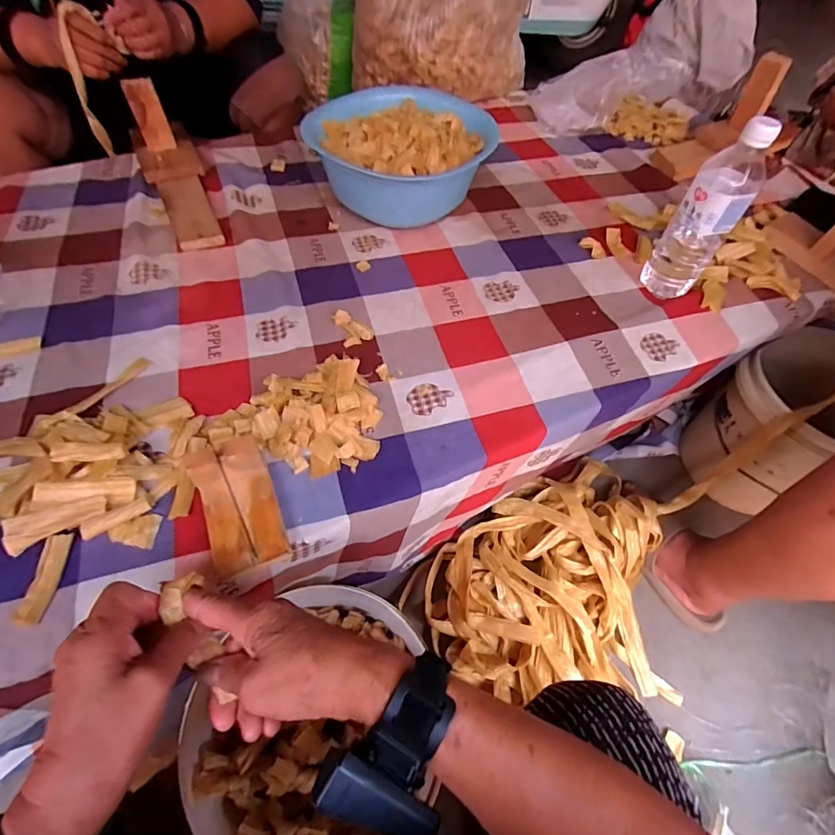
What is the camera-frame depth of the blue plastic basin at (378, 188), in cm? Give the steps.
Edges: (299, 135), (499, 135)
Actual size across the view: about 31.8 cm
Size in the image = 499 - 299 = 200 px
Focal length: about 440 px
Depth = focal length * actual size / size in the image = 440 * 31.8 / 200 = 70.0 cm
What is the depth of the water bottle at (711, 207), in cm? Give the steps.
Edges: (769, 117), (656, 297)
Actual size across the view: about 26.3 cm
Size in the image = sqrt((769 - 656)^2 + (297 - 117)^2) = 213 px
Depth = focal length * actual size / size in the image = 440 * 26.3 / 213 = 54.3 cm
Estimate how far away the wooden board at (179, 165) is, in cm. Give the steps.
Edges: (138, 78), (203, 249)
Actual size across the view: about 27.3 cm
Size in the image = sqrt((203 - 138)^2 + (249 - 78)^2) = 183 px
Depth = focal length * actual size / size in the image = 440 * 27.3 / 183 = 65.6 cm
